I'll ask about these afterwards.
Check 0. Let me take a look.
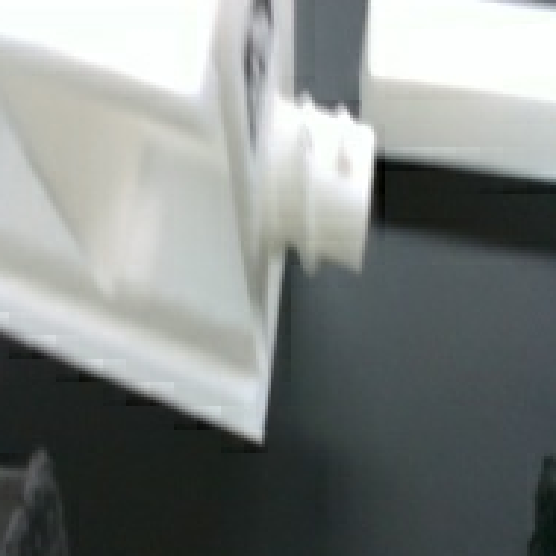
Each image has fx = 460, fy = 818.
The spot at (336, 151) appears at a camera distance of 115 mm.
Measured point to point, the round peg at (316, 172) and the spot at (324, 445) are 73 mm apart.
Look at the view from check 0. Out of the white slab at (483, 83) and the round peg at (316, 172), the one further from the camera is the white slab.
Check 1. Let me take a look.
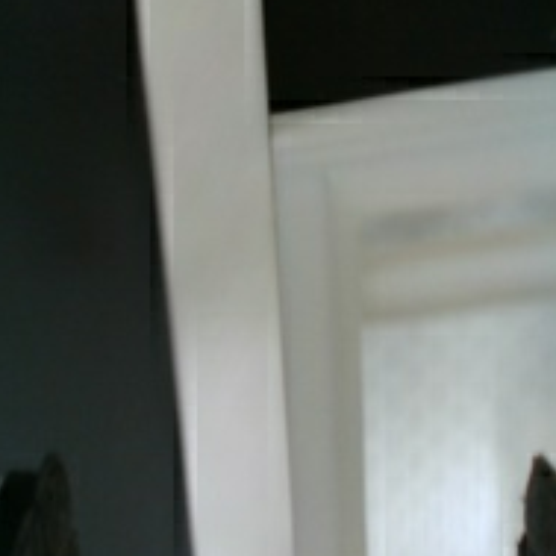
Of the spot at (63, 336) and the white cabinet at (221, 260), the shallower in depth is the white cabinet at (221, 260).
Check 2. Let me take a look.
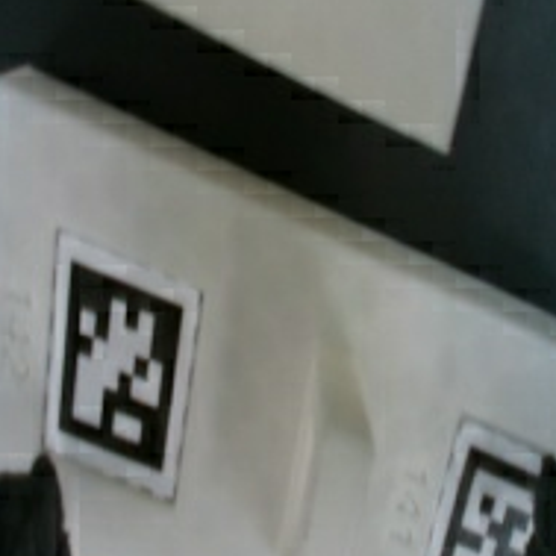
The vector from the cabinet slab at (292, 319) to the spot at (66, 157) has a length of 40 mm.
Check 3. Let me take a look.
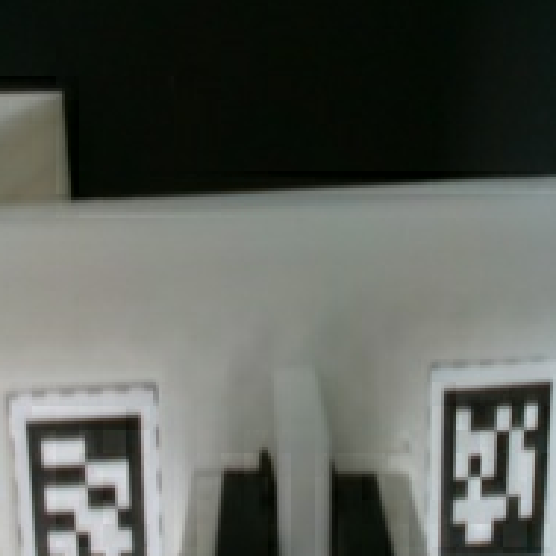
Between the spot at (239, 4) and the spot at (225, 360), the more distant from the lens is the spot at (239, 4).
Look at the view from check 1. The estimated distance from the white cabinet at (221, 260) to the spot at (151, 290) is 36 mm.
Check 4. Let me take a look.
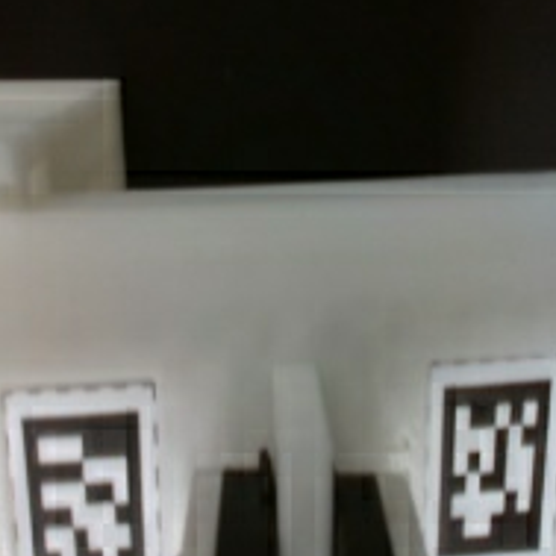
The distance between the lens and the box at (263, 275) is 78 mm.
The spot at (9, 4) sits 124 mm from the camera.
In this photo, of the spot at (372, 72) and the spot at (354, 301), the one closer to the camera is the spot at (354, 301).
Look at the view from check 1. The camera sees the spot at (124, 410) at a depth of 131 mm.
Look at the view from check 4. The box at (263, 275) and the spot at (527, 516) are 54 mm apart.
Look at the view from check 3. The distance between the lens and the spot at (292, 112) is 131 mm.
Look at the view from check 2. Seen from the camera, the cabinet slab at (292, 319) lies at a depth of 80 mm.
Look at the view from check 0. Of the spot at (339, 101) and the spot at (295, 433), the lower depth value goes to the spot at (295, 433).
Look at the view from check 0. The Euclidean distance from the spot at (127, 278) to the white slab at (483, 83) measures 138 mm.
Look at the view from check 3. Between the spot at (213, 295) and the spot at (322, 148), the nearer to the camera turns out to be the spot at (213, 295).
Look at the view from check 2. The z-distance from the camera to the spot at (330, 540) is 70 mm.
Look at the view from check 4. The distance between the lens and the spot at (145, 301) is 78 mm.
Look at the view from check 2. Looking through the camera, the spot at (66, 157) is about 74 mm away.
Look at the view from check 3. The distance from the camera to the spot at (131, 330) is 78 mm.
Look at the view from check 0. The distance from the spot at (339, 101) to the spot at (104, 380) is 115 mm.
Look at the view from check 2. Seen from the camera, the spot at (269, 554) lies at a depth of 89 mm.
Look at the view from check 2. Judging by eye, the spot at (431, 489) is 87 mm from the camera.
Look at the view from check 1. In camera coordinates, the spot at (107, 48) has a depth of 115 mm.
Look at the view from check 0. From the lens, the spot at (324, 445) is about 168 mm away.
